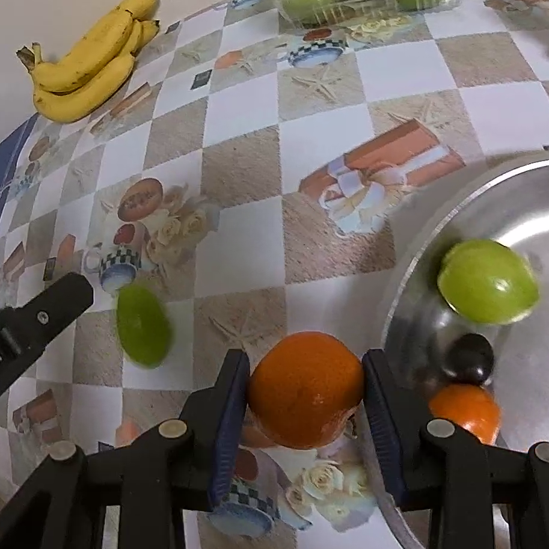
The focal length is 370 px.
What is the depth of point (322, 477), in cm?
17.7
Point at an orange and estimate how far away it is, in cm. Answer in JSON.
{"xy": [304, 391], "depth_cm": 10.4}
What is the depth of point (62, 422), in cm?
25.3
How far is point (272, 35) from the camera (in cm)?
31.0
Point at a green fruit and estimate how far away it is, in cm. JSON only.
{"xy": [484, 282], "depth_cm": 15.1}
